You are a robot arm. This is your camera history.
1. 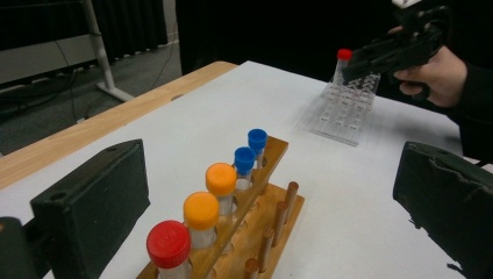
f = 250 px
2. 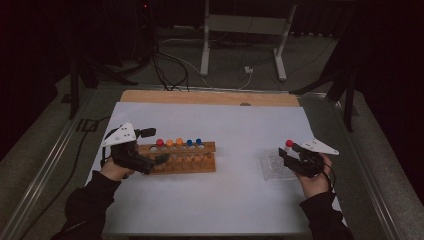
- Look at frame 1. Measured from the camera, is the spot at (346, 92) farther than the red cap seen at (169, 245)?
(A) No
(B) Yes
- (B) Yes
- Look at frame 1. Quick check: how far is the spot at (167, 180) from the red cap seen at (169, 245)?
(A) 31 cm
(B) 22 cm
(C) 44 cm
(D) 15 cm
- (B) 22 cm
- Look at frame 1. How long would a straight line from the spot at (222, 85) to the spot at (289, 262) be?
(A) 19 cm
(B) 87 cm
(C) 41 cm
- (C) 41 cm
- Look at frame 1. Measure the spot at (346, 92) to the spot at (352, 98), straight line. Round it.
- 2 cm
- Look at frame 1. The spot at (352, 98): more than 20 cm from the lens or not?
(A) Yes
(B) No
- (A) Yes
